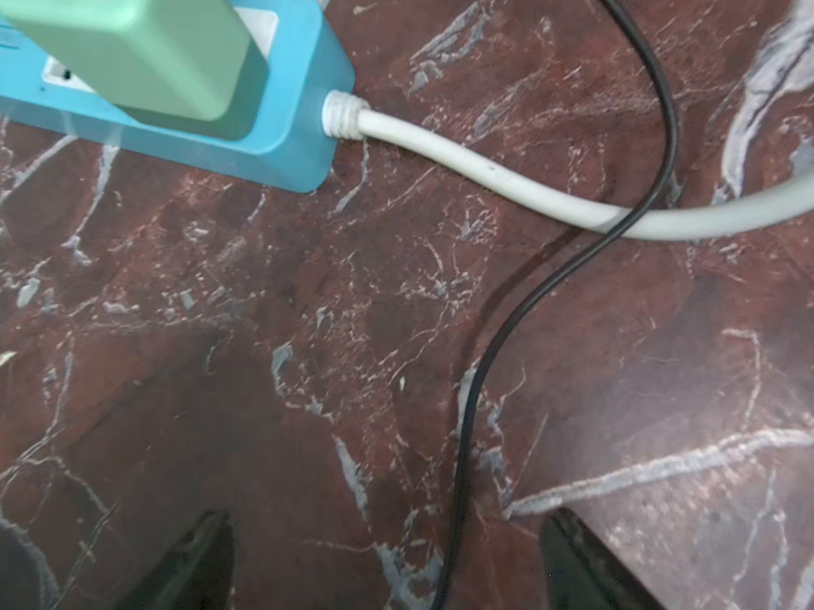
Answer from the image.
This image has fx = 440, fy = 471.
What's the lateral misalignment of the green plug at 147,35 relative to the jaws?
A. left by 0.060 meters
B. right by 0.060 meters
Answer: A
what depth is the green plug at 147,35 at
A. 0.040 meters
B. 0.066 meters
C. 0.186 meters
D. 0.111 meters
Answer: D
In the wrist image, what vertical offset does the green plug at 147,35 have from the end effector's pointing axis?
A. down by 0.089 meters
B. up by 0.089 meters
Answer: B
